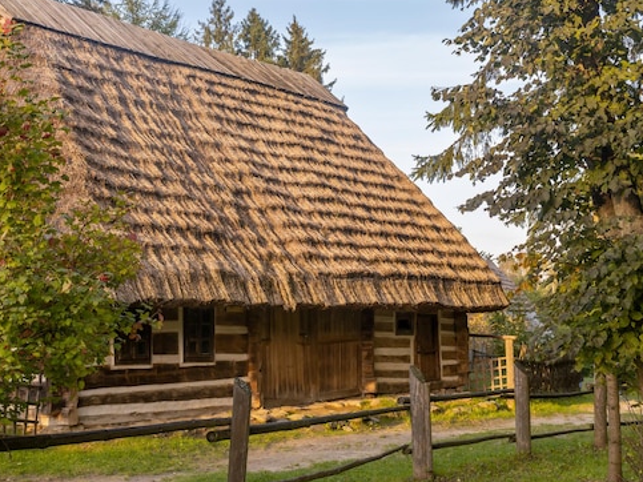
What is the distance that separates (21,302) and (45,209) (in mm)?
956

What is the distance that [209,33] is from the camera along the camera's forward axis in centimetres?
3882

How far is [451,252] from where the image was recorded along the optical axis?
769 inches

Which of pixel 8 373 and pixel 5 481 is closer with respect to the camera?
pixel 8 373

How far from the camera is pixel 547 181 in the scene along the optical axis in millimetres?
8861

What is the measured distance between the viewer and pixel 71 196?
13137 mm

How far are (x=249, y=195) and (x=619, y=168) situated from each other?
30.5 feet

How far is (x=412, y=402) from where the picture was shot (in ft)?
31.6

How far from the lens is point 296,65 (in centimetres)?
3838

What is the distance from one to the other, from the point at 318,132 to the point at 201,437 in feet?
31.0

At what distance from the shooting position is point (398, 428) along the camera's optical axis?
1564 centimetres

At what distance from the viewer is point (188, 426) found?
7.80 metres

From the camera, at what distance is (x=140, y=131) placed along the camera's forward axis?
52.7ft

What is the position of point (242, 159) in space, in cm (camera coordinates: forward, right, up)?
(1760, -166, 173)

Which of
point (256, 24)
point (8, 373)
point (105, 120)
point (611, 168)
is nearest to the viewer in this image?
point (8, 373)

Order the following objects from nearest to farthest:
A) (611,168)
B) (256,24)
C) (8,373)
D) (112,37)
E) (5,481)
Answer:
1. (8,373)
2. (611,168)
3. (5,481)
4. (112,37)
5. (256,24)

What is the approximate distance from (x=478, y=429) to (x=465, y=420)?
1471mm

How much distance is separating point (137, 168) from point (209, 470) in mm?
6031

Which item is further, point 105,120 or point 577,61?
point 105,120

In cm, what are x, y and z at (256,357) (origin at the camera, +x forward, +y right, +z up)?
(1570, -123, -219)

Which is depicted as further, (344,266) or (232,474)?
(344,266)

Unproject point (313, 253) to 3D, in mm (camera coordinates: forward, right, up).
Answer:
(16087, -155, -243)

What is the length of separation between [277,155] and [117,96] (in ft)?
12.8
